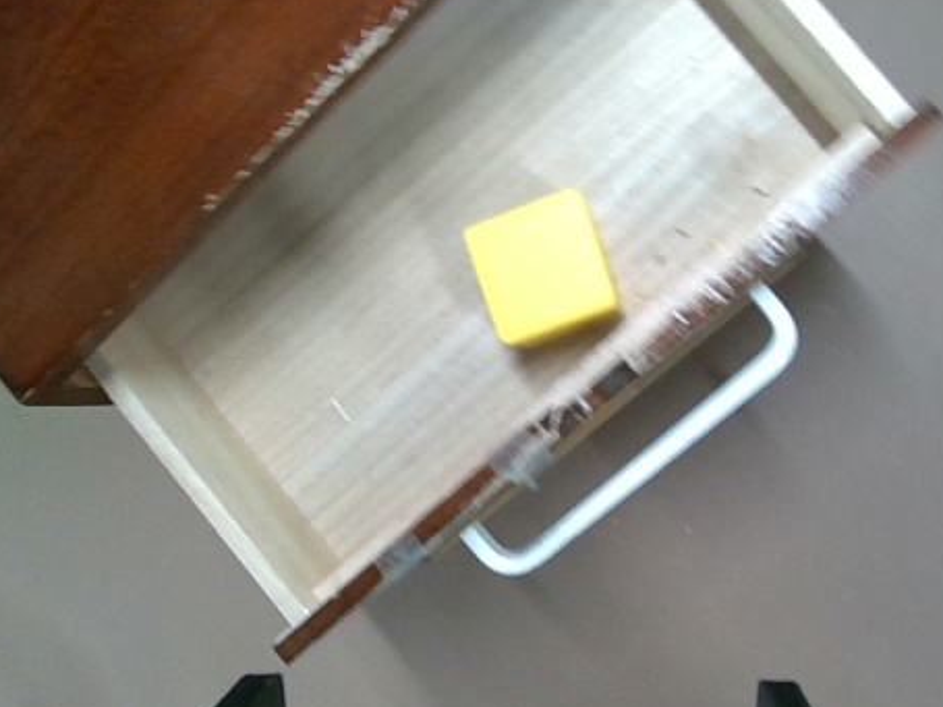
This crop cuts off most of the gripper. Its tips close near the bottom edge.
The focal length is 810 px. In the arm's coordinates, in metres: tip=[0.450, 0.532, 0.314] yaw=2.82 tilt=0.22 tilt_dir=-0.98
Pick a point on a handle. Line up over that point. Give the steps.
Handle: at (645, 461)
Going straight down, the gripper lands at: (651, 515)
Offset right in the picture ≈ 0.010 m
Offset up in the picture ≈ 0.040 m
Picture right, in the arm's axes = (cos(yaw), sin(yaw)) = (cos(2.82), sin(2.82)) = (-0.949, 0.316)
Picture up, in the arm's axes = (-sin(yaw), cos(yaw)) = (-0.316, -0.949)
Move = offset right × picture right + offset up × picture up = 0.010 × (-0.949, 0.316) + 0.040 × (-0.316, -0.949) = (-0.022, -0.035) m
Goal = tip + move = (0.450, 0.532) + (-0.022, -0.035) = (0.428, 0.497) m
Distance to move = √((-0.022)² + (-0.035)²) = 0.041 m
Lined up already (within 0.02 m)? 0.041 ≥ 0.02, so no
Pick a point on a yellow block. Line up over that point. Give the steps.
Yellow block: at (539, 266)
Going straight down, the gripper lands at: (651, 515)
Offset right in the picture ≈ -0.029 m
Offset up in the picture ≈ 0.118 m
Picture right, in the arm's axes = (cos(yaw), sin(yaw)) = (cos(2.82), sin(2.82)) = (-0.949, 0.316)
Picture up, in the arm's axes = (-sin(yaw), cos(yaw)) = (-0.316, -0.949)
Move = offset right × picture right + offset up × picture up = -0.029 × (-0.949, 0.316) + 0.118 × (-0.316, -0.949) = (-0.010, -0.121) m
Goal = tip + move = (0.450, 0.532) + (-0.010, -0.121) = (0.440, 0.411) m
Distance to move = √((-0.010)² + (-0.121)²) = 0.121 m
Lined up already (within 0.02 m)? 0.121 ≥ 0.02, so no
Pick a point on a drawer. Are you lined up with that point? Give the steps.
Drawer: at (411, 384)
Going straight down, the gripper lands at: (651, 515)
Offset right in the picture ≈ -0.102 m
Offset up in the picture ≈ 0.076 m
Picture right, in the arm's axes = (cos(yaw), sin(yaw)) = (cos(2.82), sin(2.82)) = (-0.949, 0.316)
Picture up, in the arm's axes = (-sin(yaw), cos(yaw)) = (-0.316, -0.949)
Move = offset right × picture right + offset up × picture up = -0.102 × (-0.949, 0.316) + 0.076 × (-0.316, -0.949) = (0.073, -0.104) m
Goal = tip + move = (0.450, 0.532) + (0.073, -0.104) = (0.523, 0.428) m
Distance to move = √(0.073² + (-0.104)²) = 0.127 m
Lined up (within 0.02 m)? 0.127 ≥ 0.02, so no
